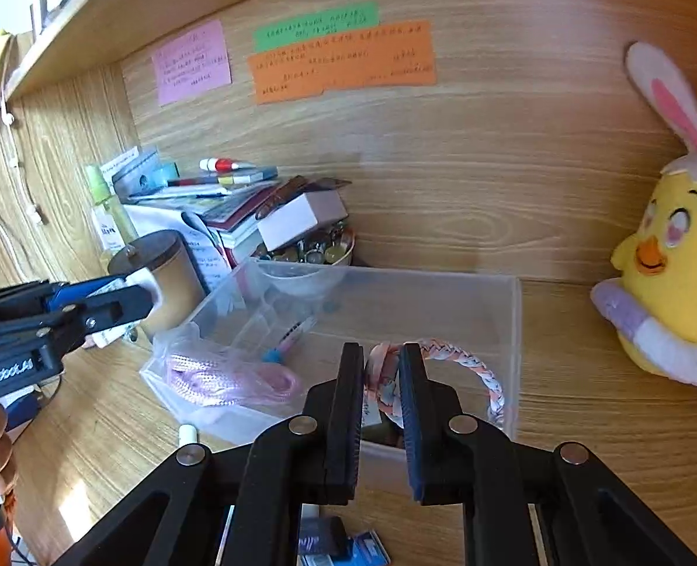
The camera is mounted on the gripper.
- closer: point (x=330, y=107) or point (x=590, y=87): Point (x=590, y=87)
- point (x=342, y=424) observed depth: 3 inches
- camera range to point (x=246, y=397): 8 inches
- point (x=405, y=482) distance from viewpoint: 8 inches
- point (x=246, y=397) → point (x=342, y=424) length: 5 inches
- point (x=661, y=447) distance from lens: 7 inches
- point (x=676, y=362) depth estimate: 6 inches
